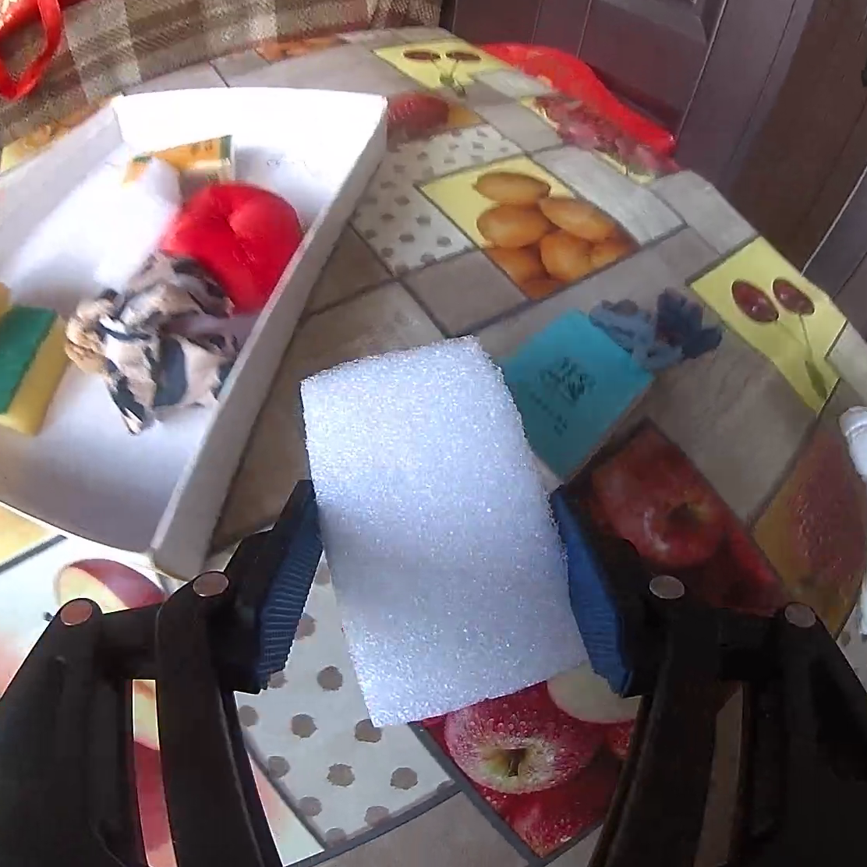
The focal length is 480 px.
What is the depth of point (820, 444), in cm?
20.5
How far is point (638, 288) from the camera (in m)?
0.256
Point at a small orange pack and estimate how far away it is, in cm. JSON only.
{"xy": [193, 156], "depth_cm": 24.0}
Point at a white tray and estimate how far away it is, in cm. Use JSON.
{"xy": [256, 401], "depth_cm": 17.3}
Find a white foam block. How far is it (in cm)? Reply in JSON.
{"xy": [435, 526], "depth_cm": 10.0}
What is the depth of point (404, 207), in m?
0.275
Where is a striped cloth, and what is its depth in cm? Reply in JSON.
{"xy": [162, 347], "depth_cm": 14.9}
